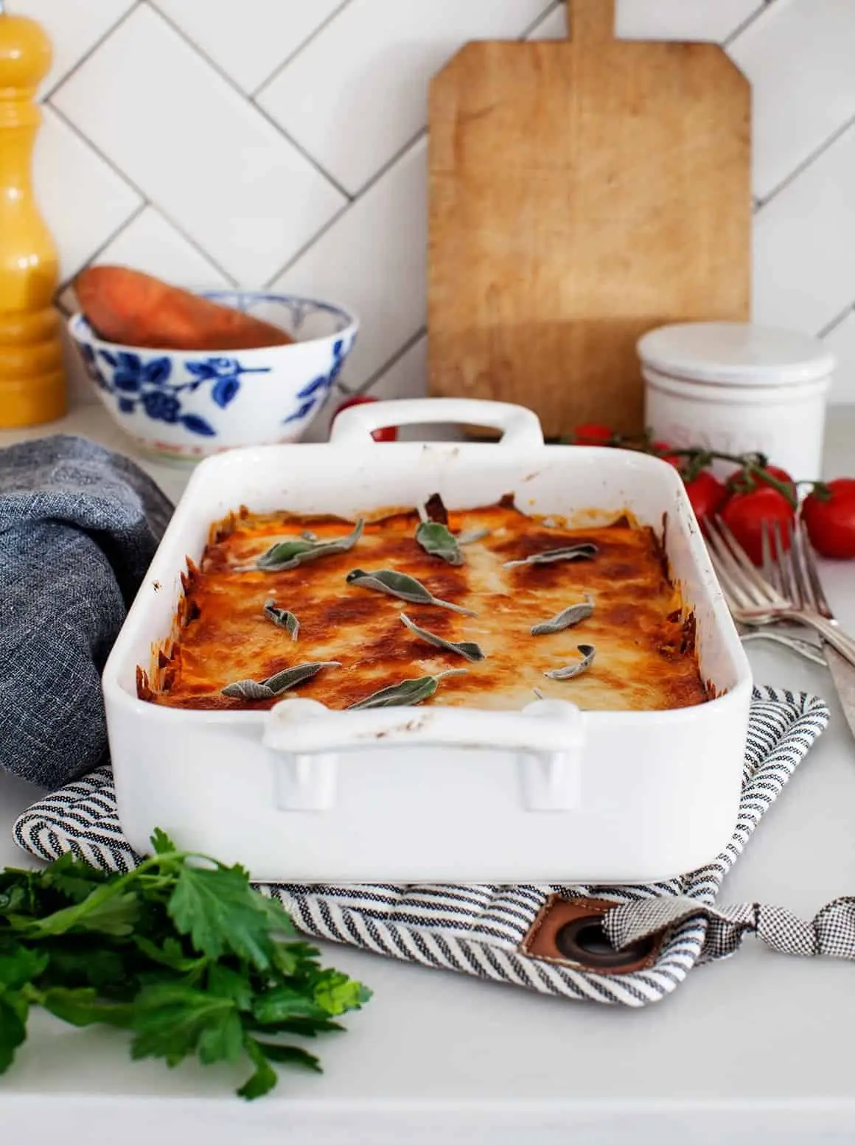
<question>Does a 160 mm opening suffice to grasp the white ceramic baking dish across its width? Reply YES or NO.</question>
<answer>NO</answer>
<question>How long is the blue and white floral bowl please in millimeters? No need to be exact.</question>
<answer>From one end to the other, the blue and white floral bowl is roughly 134 mm.</answer>
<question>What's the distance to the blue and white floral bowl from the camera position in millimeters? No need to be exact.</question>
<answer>The camera sees the blue and white floral bowl at a depth of 1114 mm.</answer>
